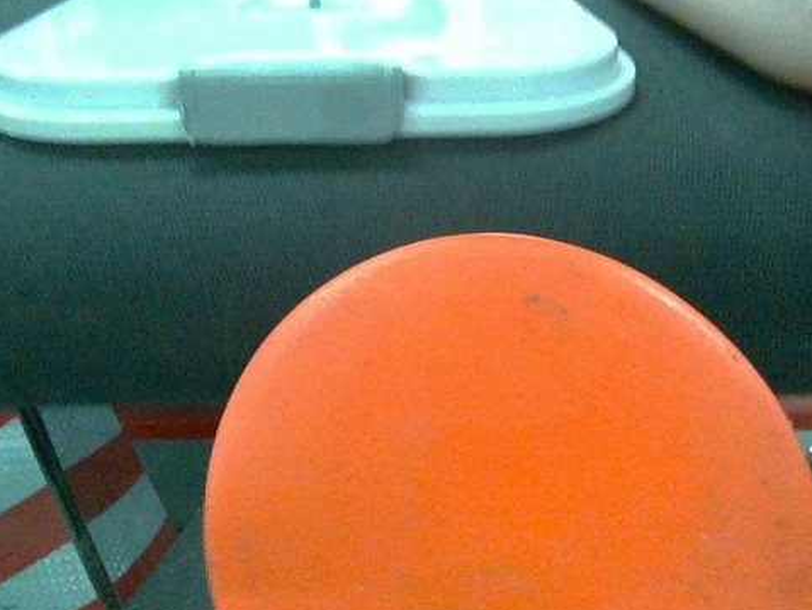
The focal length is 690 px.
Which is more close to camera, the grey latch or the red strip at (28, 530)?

The grey latch

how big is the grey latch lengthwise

2.5 inches

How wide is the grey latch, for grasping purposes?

0.9 inches

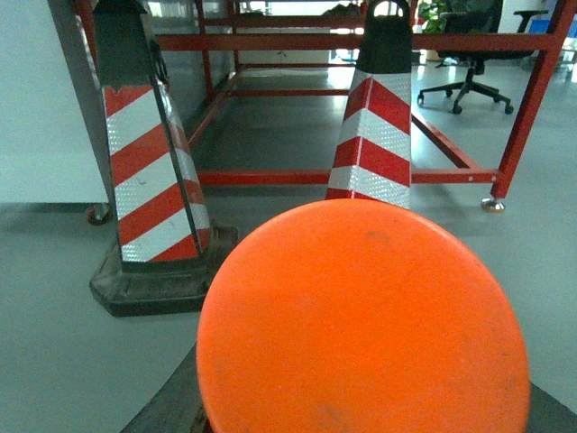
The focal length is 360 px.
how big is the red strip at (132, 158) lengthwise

5.4 inches

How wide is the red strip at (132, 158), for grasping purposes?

2.2 inches

